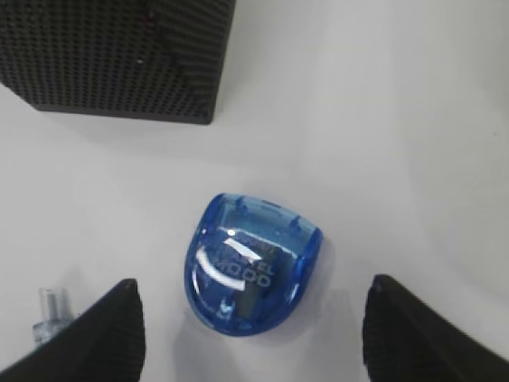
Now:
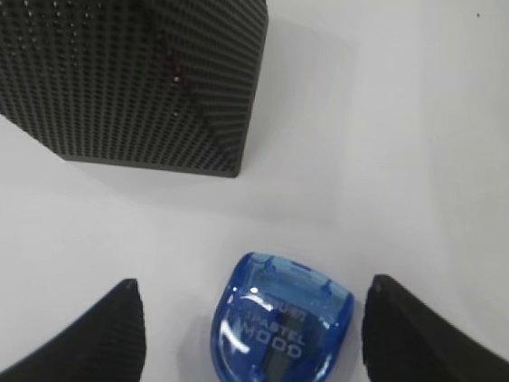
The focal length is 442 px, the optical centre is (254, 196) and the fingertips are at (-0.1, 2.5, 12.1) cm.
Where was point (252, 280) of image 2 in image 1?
[225, 219]
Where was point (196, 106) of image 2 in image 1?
[170, 53]
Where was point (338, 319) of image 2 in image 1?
[305, 252]
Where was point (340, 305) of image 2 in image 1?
[307, 239]
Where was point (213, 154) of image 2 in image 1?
[186, 99]
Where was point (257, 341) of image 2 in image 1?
[228, 273]
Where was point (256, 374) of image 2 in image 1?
[228, 304]
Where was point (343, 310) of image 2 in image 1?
[310, 243]
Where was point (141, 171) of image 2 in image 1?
[115, 119]
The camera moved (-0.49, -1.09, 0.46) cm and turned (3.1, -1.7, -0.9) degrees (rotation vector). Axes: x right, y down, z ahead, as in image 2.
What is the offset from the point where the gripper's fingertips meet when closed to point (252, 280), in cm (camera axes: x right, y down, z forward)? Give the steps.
Match in image 1: (225, 219)
Lens distortion: small
Corrected for the turn = (225, 219) rotated by (-3.1, 1.7, 0.9) degrees = (238, 243)
Shift in y = 243 - 280 = -37 px
Pixels from centre = 243 - 196 = 47 px
Depth = (focal length · move down - pixels from centre · move ahead) / shift = (442 · (-1.09) - 47 · 0.46) / (-37) = (-481.78 - 21.62) / (-37) = -503.4 / (-37) = 13.6 cm
Right of the camera = (x - centre x) · depth / focal length = (252 - 254) · 13.6 / 442 = -0.1 cm
Down from the camera = (y - centre y) · depth / focal length = (280 - 196) · 13.6 / 442 = 2.6 cm
Offset = (right, down, depth) - fingertips = (-0.1, 2.6, 13.6) - (-0.1, 2.5, 12.1) = (0.0, 0.1, 1.5) cm
Between the fingers? maybe
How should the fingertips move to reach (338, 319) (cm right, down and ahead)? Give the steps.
Match in image 1: (305, 252)
Lens distortion: small
Corrected for the turn = (305, 252) rotated by (-3.1, 1.7, 0.9) degrees = (318, 278)
Shift in y = 278 - 319 = -41 px
Pixels from centre = 278 - 196 = 82 px
Depth = (focal length · move down - pixels from centre · move ahead) / shift = (442 · (-1.09) - 82 · 0.46) / (-41) = (-481.78 - 37.72) / (-41) = -519.5 / (-41) = 12.7 cm
Right of the camera = (x - centre x) · depth / focal length = (338 - 254) · 12.7 / 442 = 2.4 cm
Down from the camera = (y - centre y) · depth / focal length = (319 - 196) · 12.7 / 442 = 3.5 cm
Offset = (right, down, depth) - fingertips = (2.4, 3.5, 12.7) - (-0.1, 2.5, 12.1) = (2.5, 1.0, 0.6) cm
Between the fingers? maybe
